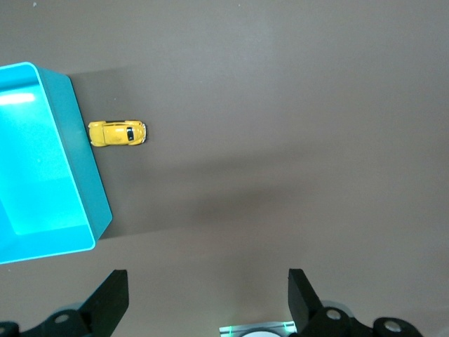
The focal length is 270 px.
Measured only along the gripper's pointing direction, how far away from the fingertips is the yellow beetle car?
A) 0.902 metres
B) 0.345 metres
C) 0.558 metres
B

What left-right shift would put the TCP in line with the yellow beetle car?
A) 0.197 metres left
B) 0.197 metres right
A

